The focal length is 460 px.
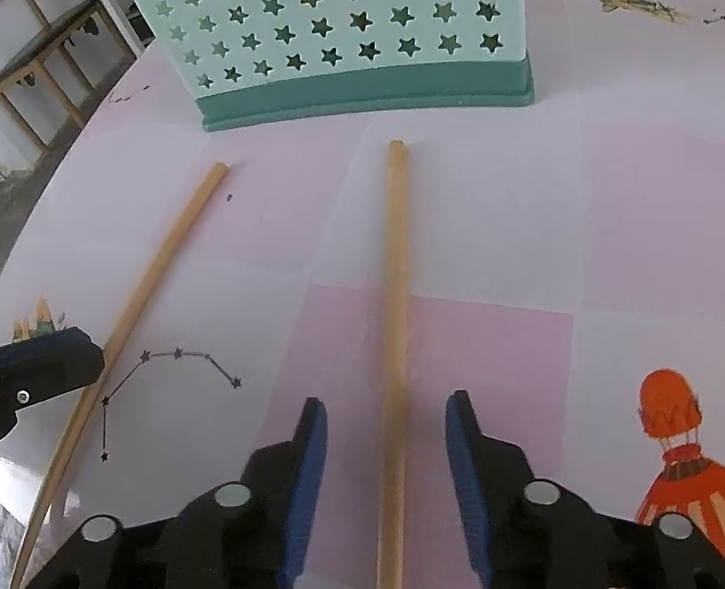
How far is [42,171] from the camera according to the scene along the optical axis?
136.2 cm

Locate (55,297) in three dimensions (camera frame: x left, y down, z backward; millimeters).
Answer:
(171, 1, -212)

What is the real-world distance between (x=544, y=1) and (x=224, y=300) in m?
0.277

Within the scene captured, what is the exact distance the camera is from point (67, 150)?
4.488 ft

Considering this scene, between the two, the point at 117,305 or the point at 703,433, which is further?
the point at 117,305

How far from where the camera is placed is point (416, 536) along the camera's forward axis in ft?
0.381

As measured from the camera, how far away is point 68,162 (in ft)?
0.955

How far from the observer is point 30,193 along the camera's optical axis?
51.63 inches

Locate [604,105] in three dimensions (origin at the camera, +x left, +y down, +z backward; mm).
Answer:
(-114, -91, -182)

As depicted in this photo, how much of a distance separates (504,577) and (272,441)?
3.75 inches

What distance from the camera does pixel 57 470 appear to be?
0.154 meters

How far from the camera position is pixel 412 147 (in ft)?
0.637

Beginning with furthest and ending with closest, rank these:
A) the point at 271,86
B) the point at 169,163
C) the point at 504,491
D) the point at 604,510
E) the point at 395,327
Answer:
the point at 169,163
the point at 271,86
the point at 395,327
the point at 604,510
the point at 504,491

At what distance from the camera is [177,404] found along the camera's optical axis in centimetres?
15.8

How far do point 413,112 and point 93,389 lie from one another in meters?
0.195

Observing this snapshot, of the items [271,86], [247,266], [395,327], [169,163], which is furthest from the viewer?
[169,163]

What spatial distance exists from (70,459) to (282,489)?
0.450 feet

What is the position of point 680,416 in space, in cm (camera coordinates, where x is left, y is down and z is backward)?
(-9.6, 3.7, -11.1)

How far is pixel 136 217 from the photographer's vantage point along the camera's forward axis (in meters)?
0.223

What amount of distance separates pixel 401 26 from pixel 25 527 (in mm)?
283

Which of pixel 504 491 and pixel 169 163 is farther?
pixel 169 163

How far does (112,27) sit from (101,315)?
5.331 feet
